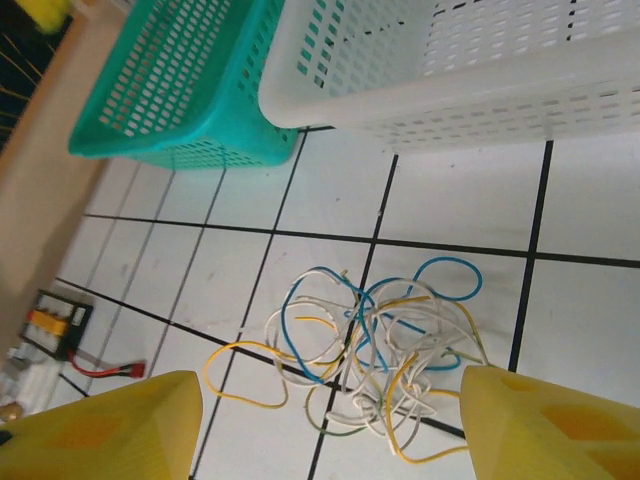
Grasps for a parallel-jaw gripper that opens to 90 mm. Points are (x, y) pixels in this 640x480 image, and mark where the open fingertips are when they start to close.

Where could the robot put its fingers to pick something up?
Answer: [[102, 389], [109, 360]]

